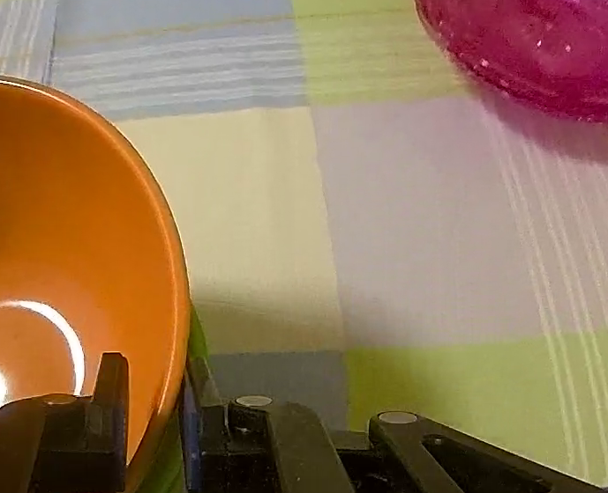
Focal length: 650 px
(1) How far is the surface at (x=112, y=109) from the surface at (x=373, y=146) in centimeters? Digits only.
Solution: 16.0
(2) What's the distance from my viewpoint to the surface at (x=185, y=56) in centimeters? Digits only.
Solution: 40.4
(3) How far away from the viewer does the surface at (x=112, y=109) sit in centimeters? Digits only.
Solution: 38.6
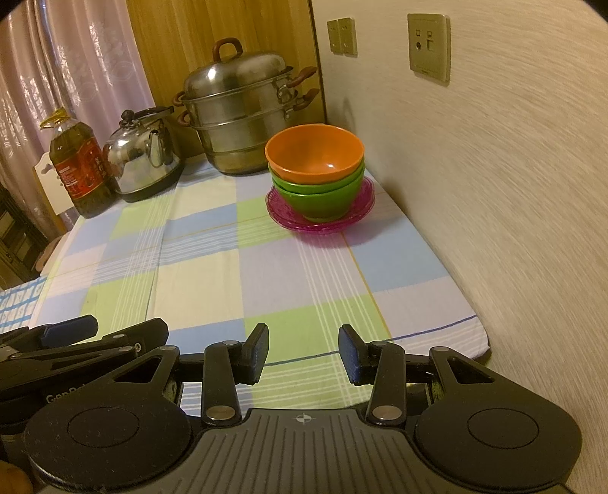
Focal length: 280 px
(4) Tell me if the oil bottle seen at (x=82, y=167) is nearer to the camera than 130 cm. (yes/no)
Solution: yes
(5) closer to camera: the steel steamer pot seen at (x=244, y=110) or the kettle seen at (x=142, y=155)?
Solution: steel steamer pot
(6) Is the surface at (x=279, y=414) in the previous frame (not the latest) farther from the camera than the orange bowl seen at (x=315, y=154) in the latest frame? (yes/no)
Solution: no
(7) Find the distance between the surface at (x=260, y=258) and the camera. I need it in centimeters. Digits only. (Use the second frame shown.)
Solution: 45.8
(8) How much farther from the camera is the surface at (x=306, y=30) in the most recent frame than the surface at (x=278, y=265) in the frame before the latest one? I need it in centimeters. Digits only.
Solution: 29.1
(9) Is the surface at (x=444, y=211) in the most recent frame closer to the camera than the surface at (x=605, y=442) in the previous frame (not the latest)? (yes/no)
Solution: no
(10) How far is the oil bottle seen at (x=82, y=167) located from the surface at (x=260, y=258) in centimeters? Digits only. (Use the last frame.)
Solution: 62.6
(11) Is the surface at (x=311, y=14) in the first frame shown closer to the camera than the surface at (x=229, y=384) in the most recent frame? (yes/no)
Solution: no
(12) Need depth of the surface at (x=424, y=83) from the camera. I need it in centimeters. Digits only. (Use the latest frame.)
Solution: 29.5
